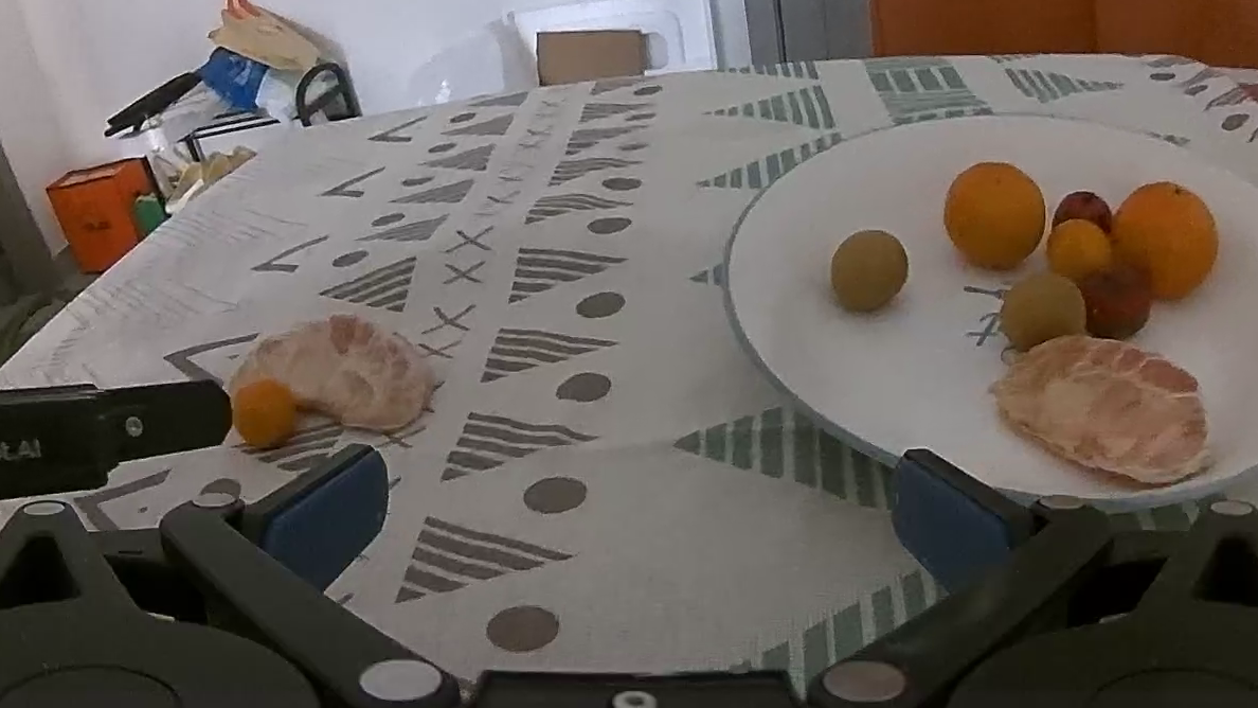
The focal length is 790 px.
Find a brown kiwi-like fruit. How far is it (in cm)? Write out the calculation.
Pixel: (867, 268)
Endpoints: (870, 230), (870, 312)
Span in pixels = 312 - 230 = 82 px
True span ~ 2.7 cm
Distance = focal length * true span / span in pixels = 790 * 2.7 / 82 = 26.0 cm
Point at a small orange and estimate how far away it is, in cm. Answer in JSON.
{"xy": [1162, 230], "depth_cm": 22.4}
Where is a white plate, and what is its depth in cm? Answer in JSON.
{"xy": [903, 378], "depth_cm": 23.3}
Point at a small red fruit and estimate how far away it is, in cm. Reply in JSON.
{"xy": [1115, 297], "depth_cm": 22.0}
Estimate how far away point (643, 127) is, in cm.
44.6
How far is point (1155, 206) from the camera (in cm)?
22.8
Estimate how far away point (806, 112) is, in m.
0.422
